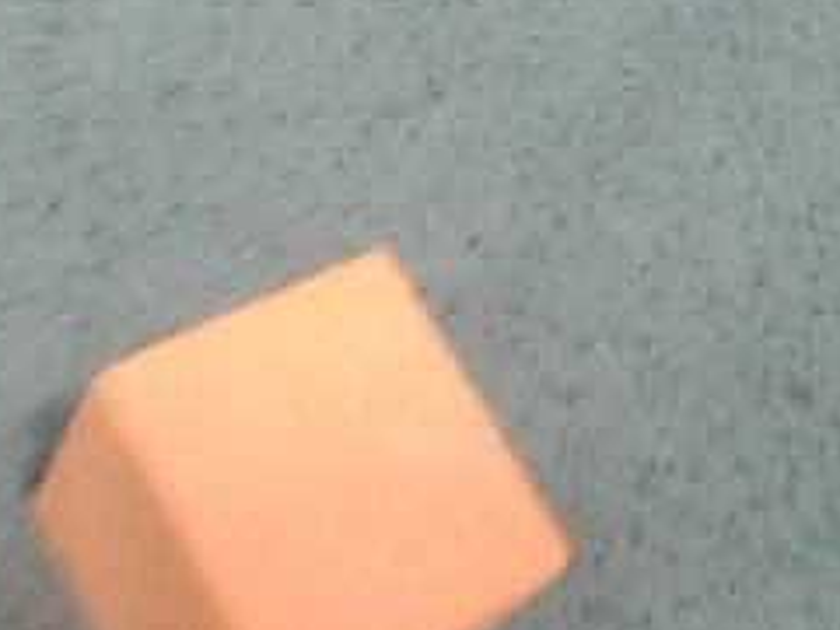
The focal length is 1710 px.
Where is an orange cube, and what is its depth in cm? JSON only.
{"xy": [292, 516], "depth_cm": 26.6}
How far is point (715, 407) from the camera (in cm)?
37.6
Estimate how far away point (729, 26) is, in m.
0.444
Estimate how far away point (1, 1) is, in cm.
38.2
